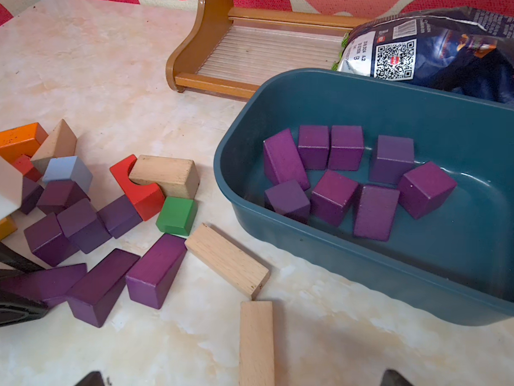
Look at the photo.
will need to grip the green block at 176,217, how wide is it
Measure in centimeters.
~3.3 cm.
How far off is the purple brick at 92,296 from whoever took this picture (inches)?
~8.9 in.
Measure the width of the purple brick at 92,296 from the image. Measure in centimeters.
~3.4 cm.
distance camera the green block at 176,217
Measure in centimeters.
~26.4 cm.
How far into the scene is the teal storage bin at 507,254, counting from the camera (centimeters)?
~22.2 cm.
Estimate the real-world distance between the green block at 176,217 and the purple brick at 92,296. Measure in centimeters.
~9.2 cm.
